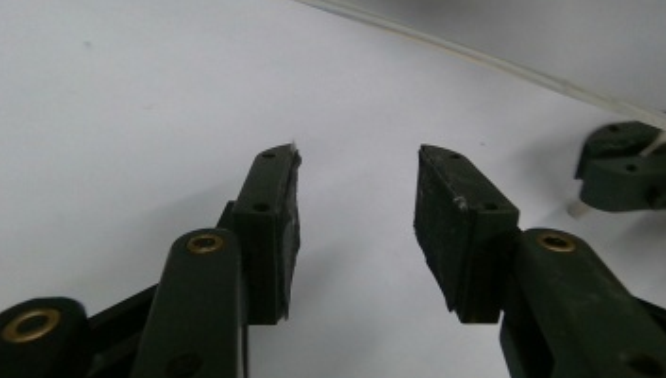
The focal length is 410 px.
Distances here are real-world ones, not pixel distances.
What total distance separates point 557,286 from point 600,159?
11.0cm

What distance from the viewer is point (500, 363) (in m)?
0.136

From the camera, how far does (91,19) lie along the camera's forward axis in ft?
0.504

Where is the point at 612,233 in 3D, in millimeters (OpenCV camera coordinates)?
(122, 19, 178)

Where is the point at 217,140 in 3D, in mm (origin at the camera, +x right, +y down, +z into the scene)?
(-41, -17, 145)

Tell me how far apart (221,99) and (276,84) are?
0.93 inches

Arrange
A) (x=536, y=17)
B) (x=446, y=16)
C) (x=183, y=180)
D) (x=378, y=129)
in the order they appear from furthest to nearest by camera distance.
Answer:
1. (x=536, y=17)
2. (x=446, y=16)
3. (x=378, y=129)
4. (x=183, y=180)

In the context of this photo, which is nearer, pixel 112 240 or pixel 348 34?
pixel 112 240

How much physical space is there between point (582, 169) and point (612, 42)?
0.541 feet

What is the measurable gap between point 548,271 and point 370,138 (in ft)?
0.349

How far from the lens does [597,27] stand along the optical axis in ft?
0.867

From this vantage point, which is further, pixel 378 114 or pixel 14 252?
pixel 378 114

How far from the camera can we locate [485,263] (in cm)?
7.7

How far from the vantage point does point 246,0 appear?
0.595 feet

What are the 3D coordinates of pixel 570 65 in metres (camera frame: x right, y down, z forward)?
(0.137, -0.071, 0.233)

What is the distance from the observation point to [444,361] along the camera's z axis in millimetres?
131

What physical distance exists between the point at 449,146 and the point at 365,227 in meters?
0.058

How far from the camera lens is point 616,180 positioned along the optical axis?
138mm

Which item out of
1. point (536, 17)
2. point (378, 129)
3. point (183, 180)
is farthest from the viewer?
point (536, 17)

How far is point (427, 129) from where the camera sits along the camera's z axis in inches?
6.93

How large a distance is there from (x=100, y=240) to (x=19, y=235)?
21 millimetres

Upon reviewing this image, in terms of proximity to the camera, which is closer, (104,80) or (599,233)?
(104,80)

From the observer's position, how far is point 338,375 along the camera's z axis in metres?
0.120
